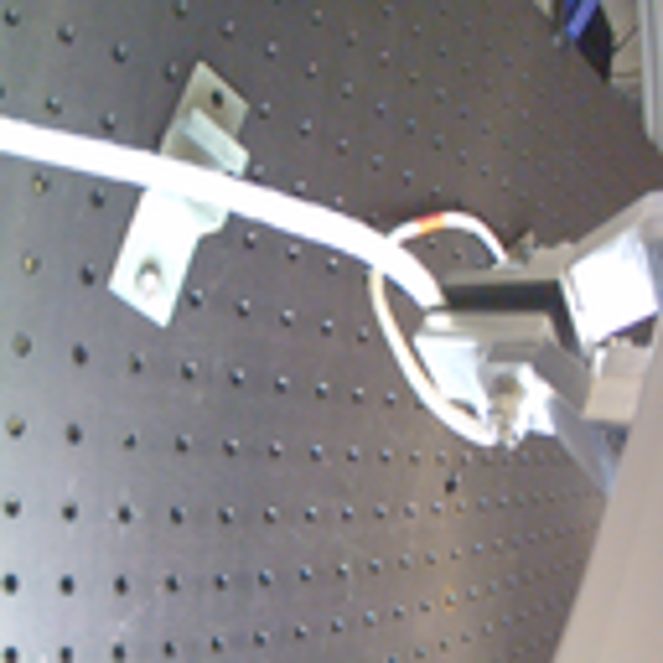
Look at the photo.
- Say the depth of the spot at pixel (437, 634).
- Depth: 33.9cm.
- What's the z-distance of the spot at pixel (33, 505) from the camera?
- Looks like 19.7cm.
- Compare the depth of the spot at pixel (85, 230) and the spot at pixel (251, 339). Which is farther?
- The spot at pixel (251, 339) is further away.
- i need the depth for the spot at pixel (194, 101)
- 23.7cm, roughly.
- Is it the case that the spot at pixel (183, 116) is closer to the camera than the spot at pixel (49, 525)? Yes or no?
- No
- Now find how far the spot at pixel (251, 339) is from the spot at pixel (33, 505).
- It comes to 11.4cm.
